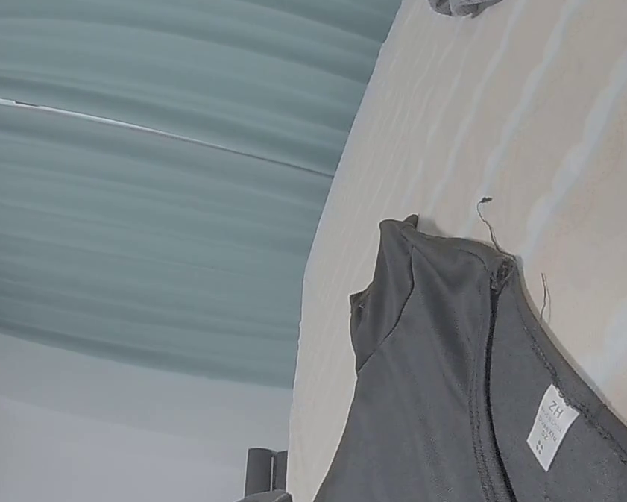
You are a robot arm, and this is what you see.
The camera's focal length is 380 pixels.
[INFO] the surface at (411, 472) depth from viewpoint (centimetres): 23.4
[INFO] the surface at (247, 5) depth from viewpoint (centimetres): 137.6
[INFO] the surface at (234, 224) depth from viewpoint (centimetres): 192.9
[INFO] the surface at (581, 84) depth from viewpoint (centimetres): 15.5
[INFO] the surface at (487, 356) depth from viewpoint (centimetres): 18.0
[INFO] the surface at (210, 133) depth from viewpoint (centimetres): 167.6
